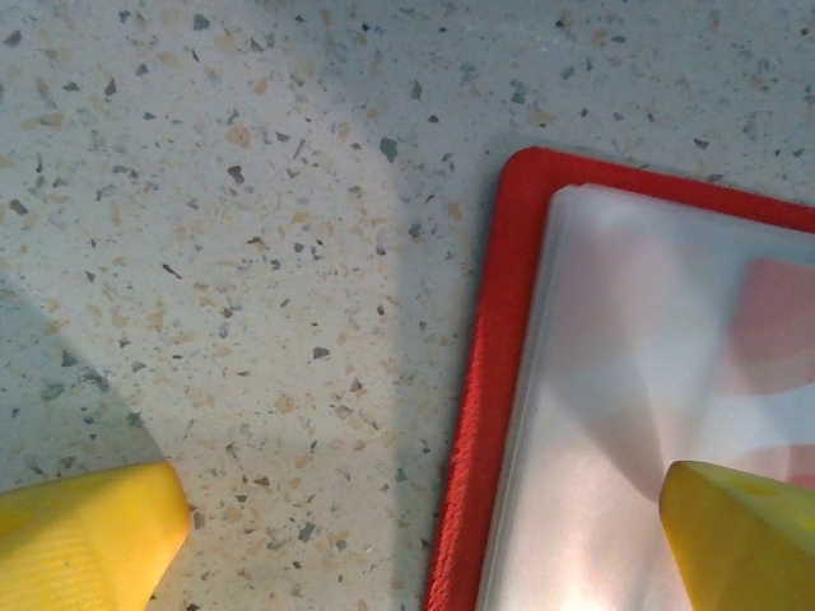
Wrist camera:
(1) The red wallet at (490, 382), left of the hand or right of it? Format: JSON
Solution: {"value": "right"}
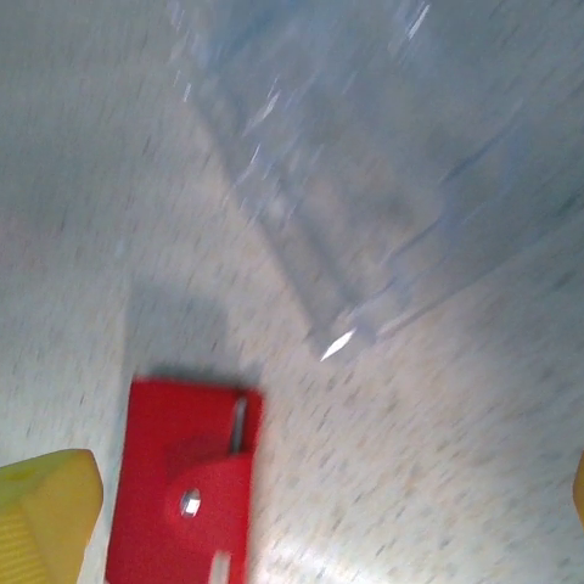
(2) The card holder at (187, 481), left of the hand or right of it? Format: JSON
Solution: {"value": "left"}
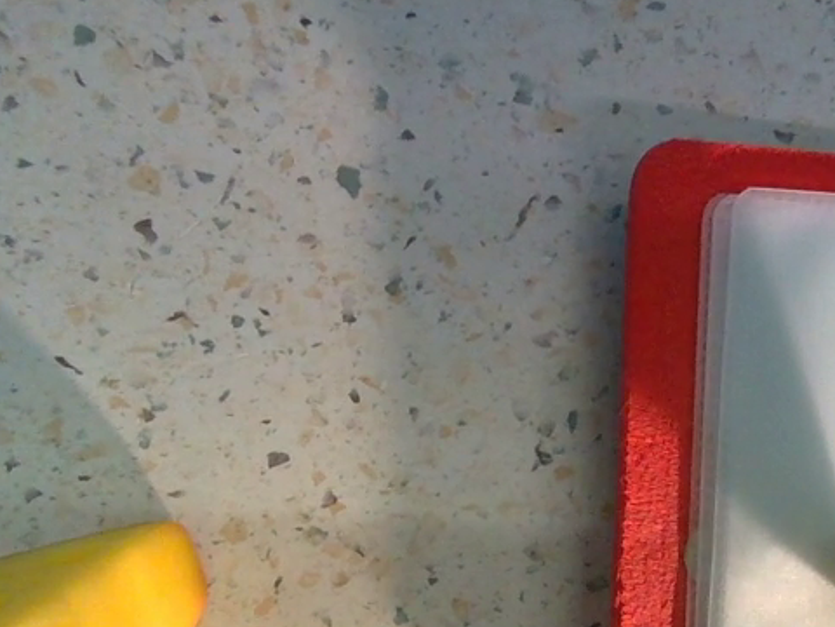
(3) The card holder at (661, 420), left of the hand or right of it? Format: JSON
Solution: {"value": "right"}
